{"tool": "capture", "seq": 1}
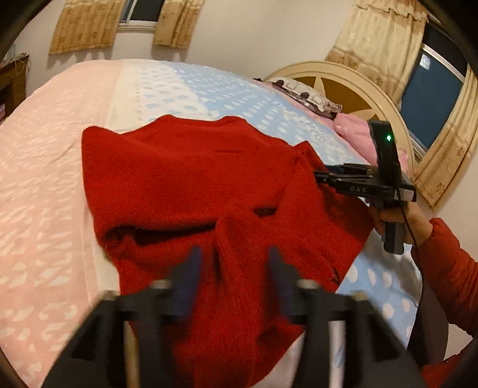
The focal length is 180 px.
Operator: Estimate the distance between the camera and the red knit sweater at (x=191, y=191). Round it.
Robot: Depth: 16 cm.
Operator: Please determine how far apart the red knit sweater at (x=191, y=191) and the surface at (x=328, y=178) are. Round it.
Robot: Somewhere around 18 cm.
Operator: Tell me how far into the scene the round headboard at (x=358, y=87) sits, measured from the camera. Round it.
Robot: Somewhere near 100 cm.
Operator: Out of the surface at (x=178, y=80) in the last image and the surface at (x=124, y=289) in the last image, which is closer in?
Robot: That's the surface at (x=124, y=289) in the last image.
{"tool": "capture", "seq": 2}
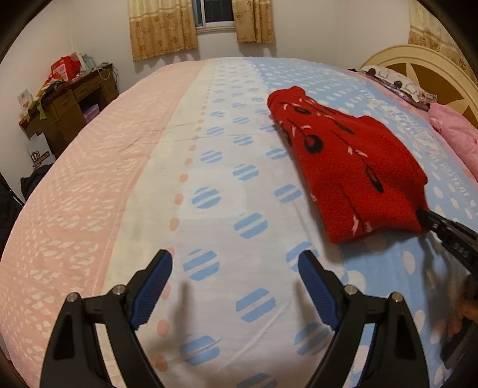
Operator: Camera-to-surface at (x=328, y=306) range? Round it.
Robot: That's 7 cm.
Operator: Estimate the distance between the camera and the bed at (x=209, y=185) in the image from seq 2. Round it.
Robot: It's roughly 20 cm from the lens.
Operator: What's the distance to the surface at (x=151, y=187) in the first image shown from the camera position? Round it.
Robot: Depth: 14 cm.
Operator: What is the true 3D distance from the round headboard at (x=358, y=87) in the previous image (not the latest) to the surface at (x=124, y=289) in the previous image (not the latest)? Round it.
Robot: Around 174 cm.
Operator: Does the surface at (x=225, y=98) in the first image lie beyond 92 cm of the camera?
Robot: No
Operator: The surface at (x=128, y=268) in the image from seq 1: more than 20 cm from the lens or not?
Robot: No
